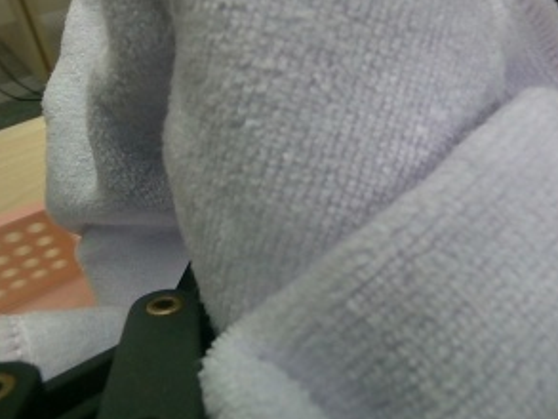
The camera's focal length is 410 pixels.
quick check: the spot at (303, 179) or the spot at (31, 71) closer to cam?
the spot at (303, 179)
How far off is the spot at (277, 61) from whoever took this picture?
6.4 cm
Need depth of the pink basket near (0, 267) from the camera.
29.9 cm
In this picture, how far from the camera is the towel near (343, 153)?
6.5 cm
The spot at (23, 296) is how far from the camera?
32.8 cm
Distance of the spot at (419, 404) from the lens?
5.5 cm
